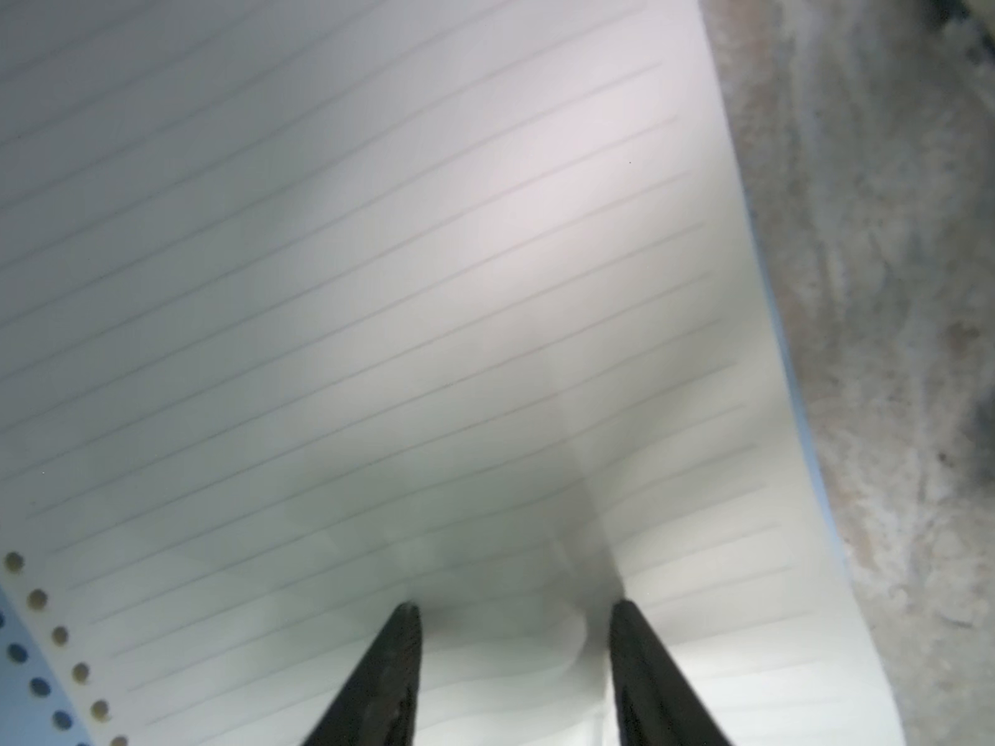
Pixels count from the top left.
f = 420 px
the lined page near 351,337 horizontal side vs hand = left
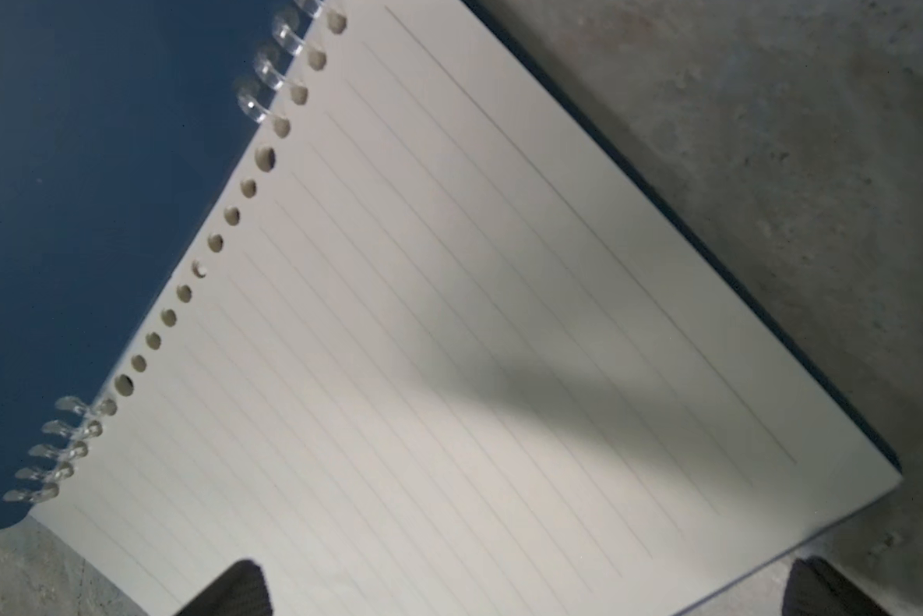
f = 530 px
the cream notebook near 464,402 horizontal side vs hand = left
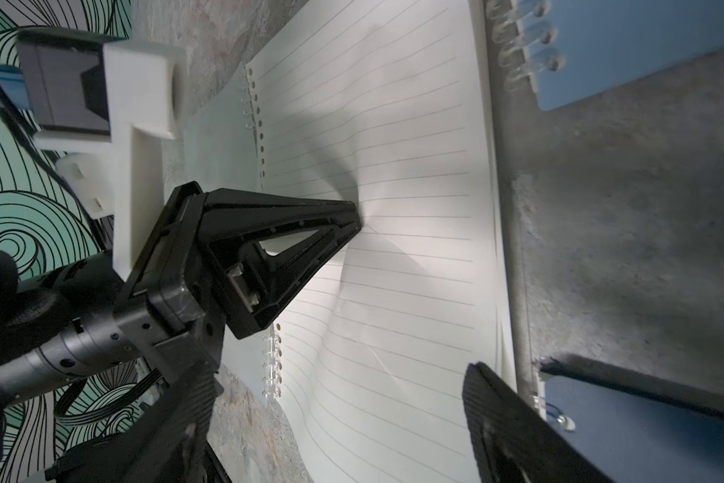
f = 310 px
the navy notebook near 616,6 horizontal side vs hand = right
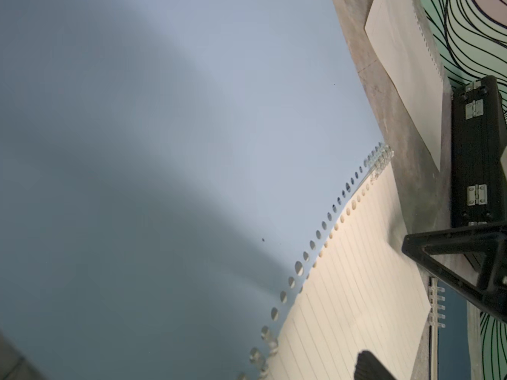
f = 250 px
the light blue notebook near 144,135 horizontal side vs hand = left
